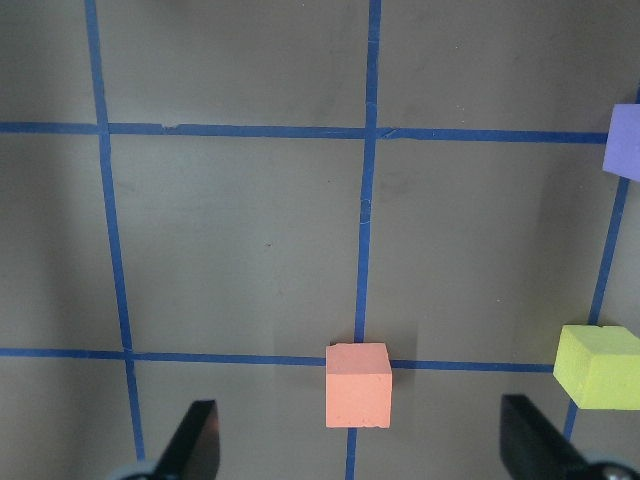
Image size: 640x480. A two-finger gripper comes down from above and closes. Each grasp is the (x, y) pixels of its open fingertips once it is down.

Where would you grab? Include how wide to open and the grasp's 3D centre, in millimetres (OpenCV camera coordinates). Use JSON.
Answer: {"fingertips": [[316, 381], [397, 382]], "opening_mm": 82, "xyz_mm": [35, 143, 468]}

